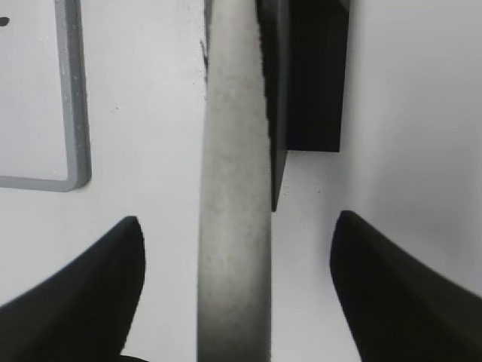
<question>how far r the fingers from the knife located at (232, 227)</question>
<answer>roughly 3.6 cm</answer>
